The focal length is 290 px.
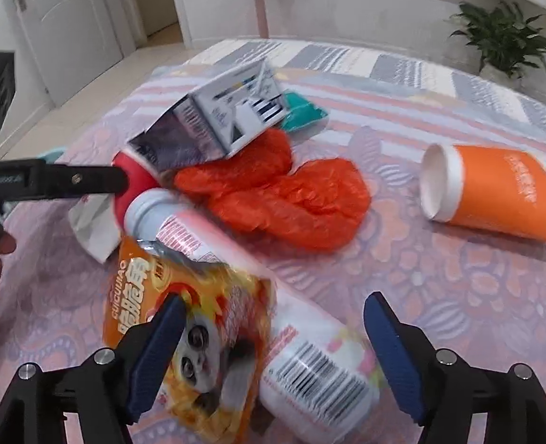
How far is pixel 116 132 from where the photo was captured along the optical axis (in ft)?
1.012

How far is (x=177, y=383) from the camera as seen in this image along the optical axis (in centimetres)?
9.8

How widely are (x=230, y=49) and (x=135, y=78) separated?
4.856ft

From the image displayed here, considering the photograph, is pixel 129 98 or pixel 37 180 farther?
pixel 129 98

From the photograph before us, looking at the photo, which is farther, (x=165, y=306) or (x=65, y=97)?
(x=65, y=97)

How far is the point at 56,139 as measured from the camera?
123.2 cm

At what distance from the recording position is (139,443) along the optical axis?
11.6 centimetres

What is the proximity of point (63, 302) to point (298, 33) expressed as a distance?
69.07 inches

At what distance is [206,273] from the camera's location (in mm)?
105

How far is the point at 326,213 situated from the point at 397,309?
7.1 cm

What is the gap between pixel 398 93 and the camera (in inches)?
12.11

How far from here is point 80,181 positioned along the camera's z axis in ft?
0.491

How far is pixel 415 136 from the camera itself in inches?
9.83

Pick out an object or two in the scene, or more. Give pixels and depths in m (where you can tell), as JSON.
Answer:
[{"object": "yellow snack packet", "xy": [201, 344], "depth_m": 0.098}, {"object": "orange paper cup", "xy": [501, 197], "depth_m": 0.145}, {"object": "potted plant", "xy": [505, 35]}, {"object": "white bottle", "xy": [305, 372]}, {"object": "pink coat stand", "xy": [260, 2], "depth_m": 1.167}]

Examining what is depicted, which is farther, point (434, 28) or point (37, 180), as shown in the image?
point (434, 28)

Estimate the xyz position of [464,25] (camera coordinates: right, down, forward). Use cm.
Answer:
(98.2, -101.8, 101.1)

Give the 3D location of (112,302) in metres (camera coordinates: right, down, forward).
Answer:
(-0.078, 0.039, 0.123)

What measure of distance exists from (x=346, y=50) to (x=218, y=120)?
398 mm
